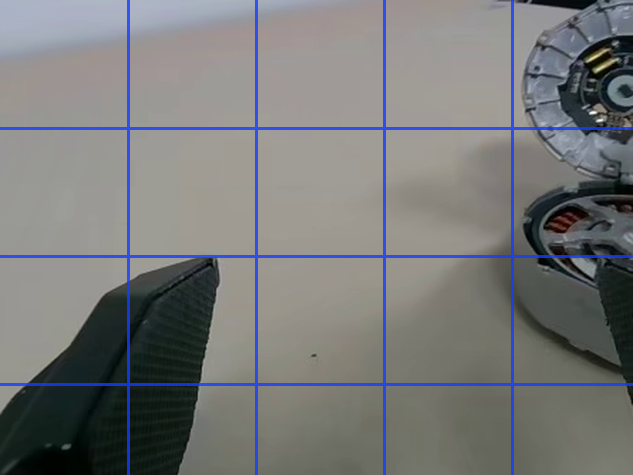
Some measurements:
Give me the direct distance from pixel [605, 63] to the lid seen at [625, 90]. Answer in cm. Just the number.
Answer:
1.5
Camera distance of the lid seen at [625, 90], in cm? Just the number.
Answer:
23.0
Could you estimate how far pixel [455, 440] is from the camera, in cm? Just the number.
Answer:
15.0
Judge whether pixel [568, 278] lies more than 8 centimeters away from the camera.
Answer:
yep
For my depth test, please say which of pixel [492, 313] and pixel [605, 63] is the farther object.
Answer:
pixel [605, 63]
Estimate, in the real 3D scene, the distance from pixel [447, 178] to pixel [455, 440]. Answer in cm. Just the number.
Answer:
16.0
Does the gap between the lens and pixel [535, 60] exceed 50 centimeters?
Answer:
nope
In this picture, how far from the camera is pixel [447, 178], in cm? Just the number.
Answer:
28.2
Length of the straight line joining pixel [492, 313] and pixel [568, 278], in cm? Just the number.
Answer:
3.5
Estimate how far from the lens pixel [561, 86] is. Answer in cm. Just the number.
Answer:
23.5
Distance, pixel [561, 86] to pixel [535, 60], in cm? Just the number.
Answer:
1.6
